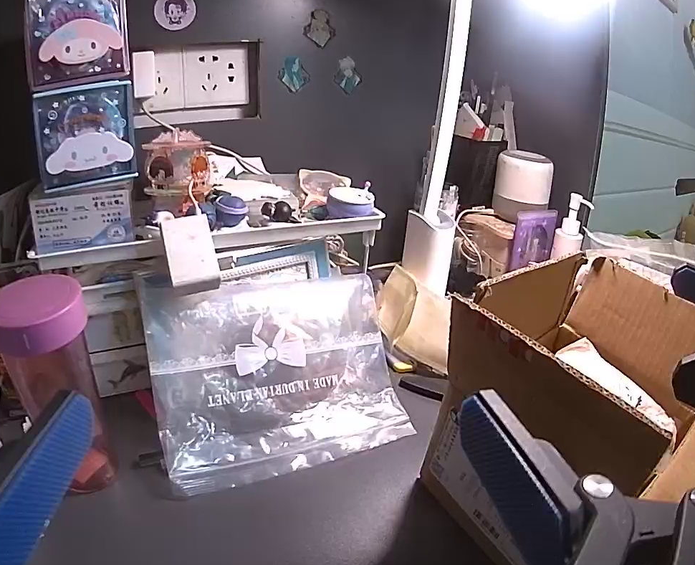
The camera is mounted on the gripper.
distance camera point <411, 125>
63.2 cm
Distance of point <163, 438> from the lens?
30.6 cm
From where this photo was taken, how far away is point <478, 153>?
63.9 cm
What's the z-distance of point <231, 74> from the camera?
49.3 cm
